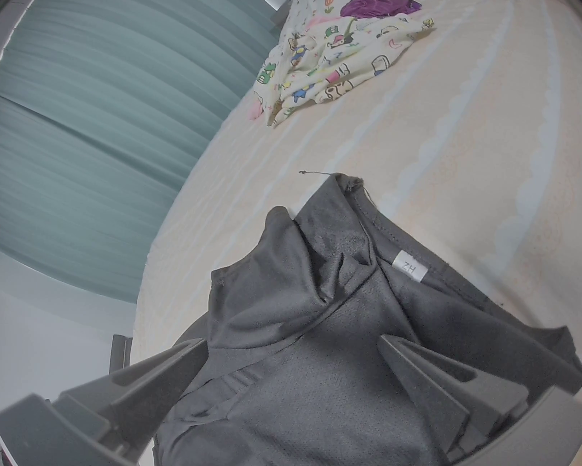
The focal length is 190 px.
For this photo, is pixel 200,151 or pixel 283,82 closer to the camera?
Pixel 283,82.
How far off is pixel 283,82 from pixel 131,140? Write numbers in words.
One hundred fifty centimetres.
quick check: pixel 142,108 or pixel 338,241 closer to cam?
Pixel 338,241.
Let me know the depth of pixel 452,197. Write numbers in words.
Nine centimetres.
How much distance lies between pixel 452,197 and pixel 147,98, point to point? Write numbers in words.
One hundred seventy-one centimetres.
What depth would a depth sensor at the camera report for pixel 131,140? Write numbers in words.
One hundred seven centimetres.
